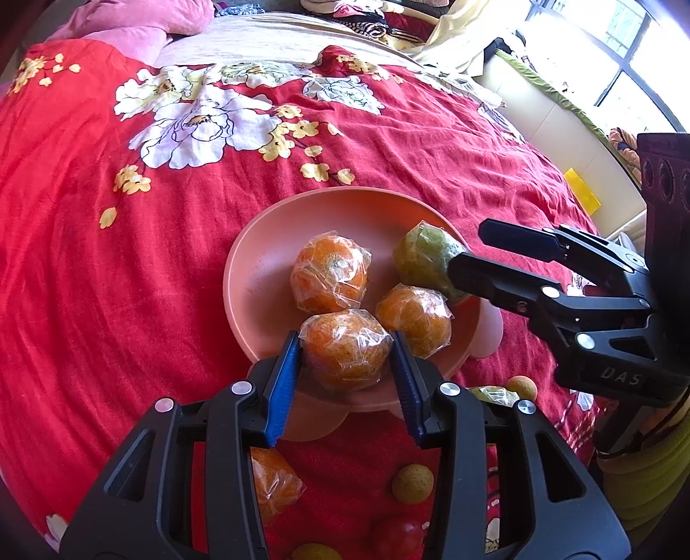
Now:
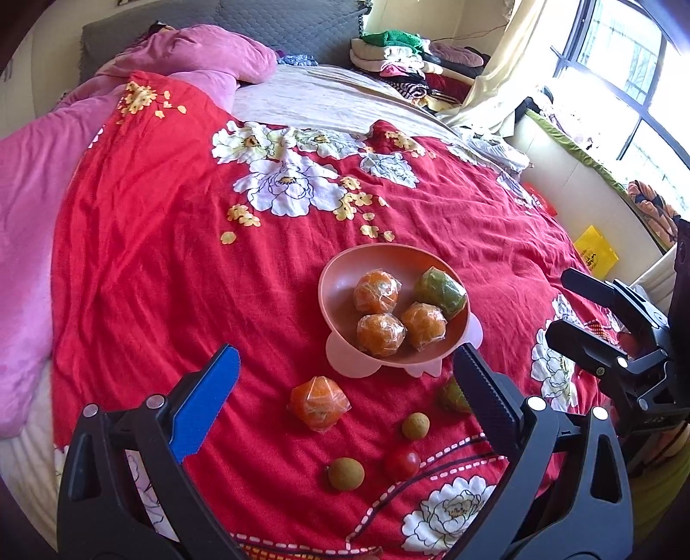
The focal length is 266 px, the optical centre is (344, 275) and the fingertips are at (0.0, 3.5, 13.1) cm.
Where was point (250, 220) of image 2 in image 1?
[136, 184]
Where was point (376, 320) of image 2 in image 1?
[326, 325]
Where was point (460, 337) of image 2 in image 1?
[472, 338]
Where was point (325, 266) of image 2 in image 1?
[239, 235]
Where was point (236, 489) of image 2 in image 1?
out of view
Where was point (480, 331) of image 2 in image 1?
[498, 317]
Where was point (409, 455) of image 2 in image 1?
[406, 525]
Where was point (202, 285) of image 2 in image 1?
[73, 301]
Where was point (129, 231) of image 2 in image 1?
[9, 240]
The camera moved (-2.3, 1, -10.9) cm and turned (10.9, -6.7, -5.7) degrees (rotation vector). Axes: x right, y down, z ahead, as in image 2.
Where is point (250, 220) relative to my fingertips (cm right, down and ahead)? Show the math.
In image 1: (136, 184)
Lens distortion: too large to triangulate
Depth by eye ≈ 27.6 cm
Right of the camera ≈ -10.4 cm
Down from the camera ≈ -6.1 cm
From the fingertips = (right, down, depth) - fingertips = (-10.4, -6.1, 27.6) - (0.0, 3.5, 13.1) = (-10.4, -9.6, 14.5) cm
Between the fingers? no
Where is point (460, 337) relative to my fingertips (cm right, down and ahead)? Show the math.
In image 1: (472, 338)
Lens distortion: noticeable, but triangulation still works here
Without the rotation = (472, 338) rotated by (-10.9, 6.7, 5.7) degrees = (514, 418)
Parallax in y = 418 - 337 = 81 px
Pixels from centre = 418 - 275 = 143 px
Depth = (focal length * move down - pixels from centre * move ahead) / parallax = (266 * 1 - 143 * (-10.9)) / 81 = (266 - (-1558.7)) / 81 = 1824.7 / 81 = 22.5 cm
Right of the camera ≈ 10.8 cm
Down from the camera ≈ 5.7 cm
From the fingertips = (right, down, depth) - fingertips = (10.8, 5.7, 22.5) - (0.0, 3.5, 13.1) = (10.8, 2.2, 9.4) cm
Between the fingers? no
